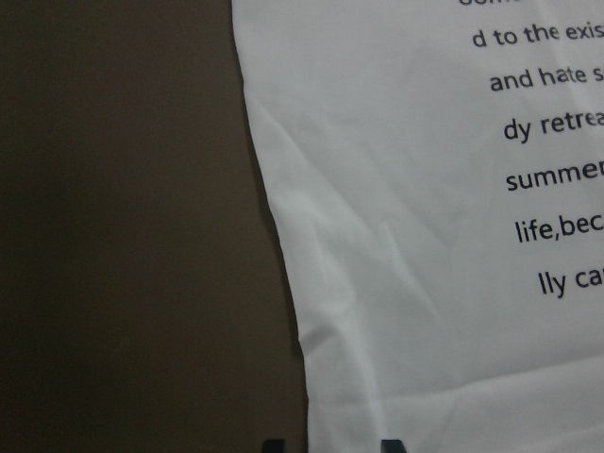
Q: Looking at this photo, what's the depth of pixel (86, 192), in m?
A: ~0.177 m
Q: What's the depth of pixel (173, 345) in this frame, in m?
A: ~0.169 m
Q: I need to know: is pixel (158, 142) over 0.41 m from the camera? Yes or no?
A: No
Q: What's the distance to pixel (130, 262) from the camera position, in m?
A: ~0.173 m
